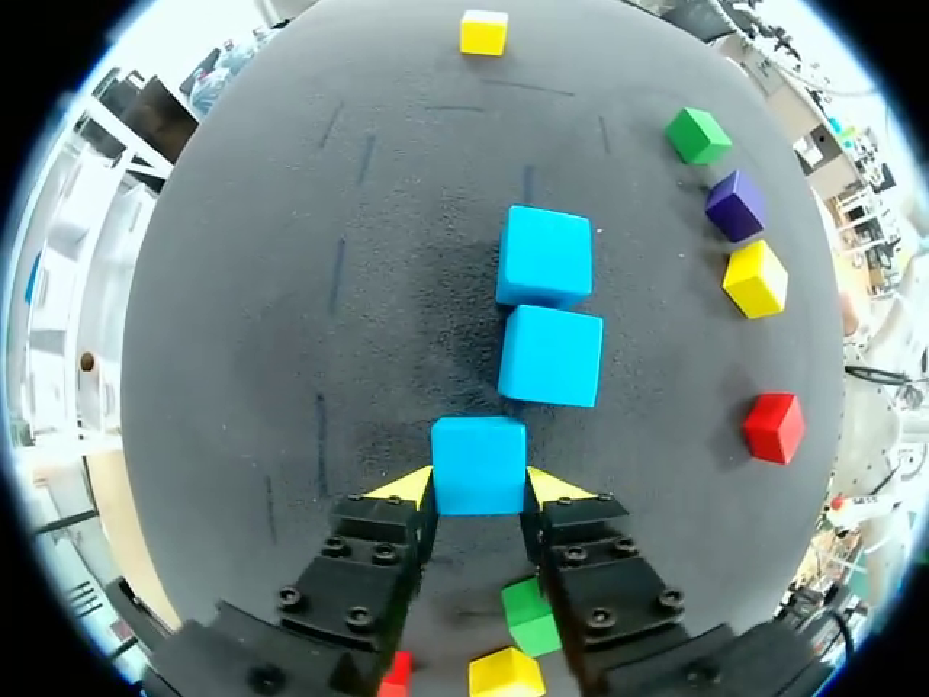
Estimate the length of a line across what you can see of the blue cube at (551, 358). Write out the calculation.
Actual size ≈ 2.9 cm
Edge pixels: (546, 401), (557, 311)
Size in the image = √((557 - 546)² + (401 - 311)²) = 91 px
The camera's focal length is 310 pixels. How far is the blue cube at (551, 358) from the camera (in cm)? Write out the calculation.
Distance from the camera = focal length · actual size / size in the image = 310 · 2.9 / 91 = 9.9 cm
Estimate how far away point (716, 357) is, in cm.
12.8
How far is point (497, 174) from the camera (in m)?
0.128
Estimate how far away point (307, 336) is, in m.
0.118
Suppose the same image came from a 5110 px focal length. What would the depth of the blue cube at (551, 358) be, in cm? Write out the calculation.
Distance from the camera = focal length · actual size / size in the image = 5110 · 2.9 / 91 = 162.8 cm
